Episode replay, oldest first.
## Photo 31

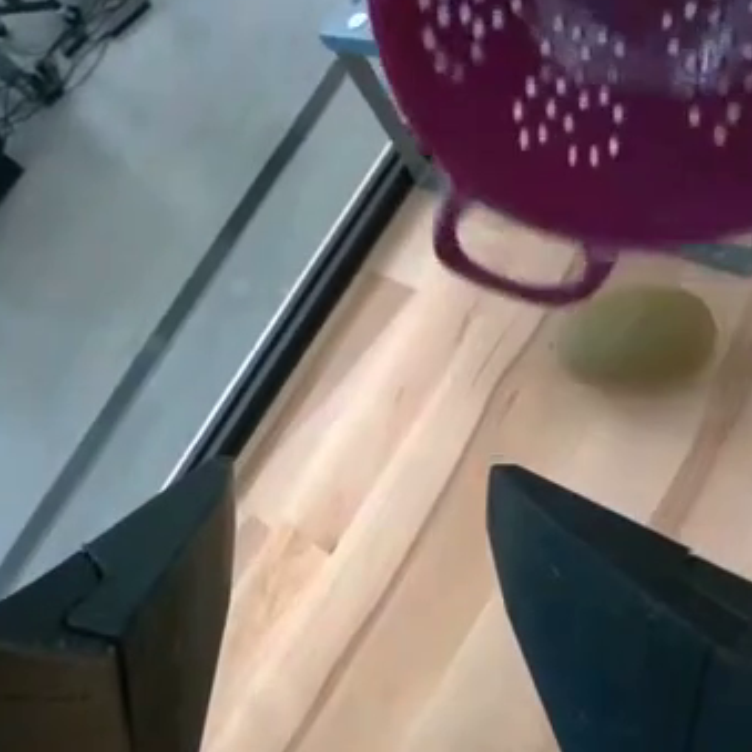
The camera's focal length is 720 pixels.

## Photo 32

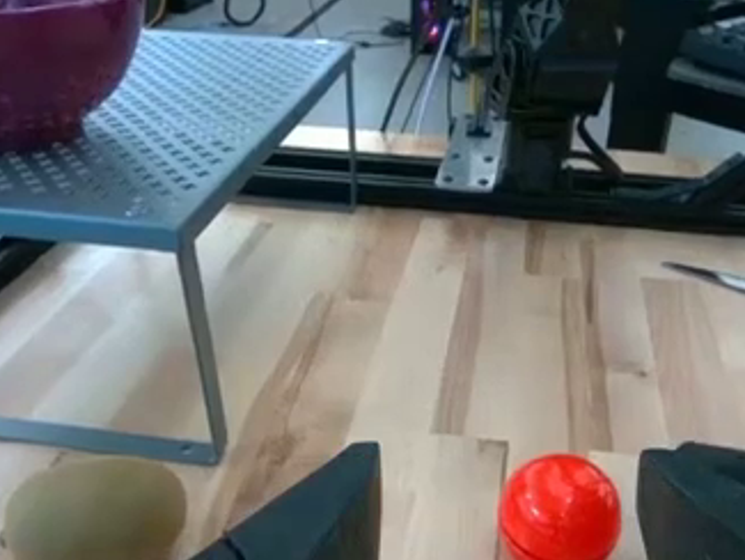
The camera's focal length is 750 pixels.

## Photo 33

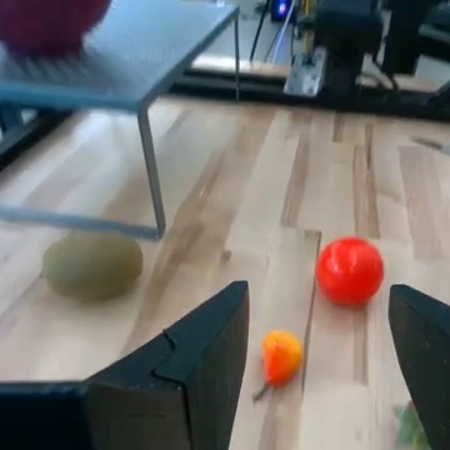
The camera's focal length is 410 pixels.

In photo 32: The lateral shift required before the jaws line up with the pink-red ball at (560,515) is 38 millimetres right.
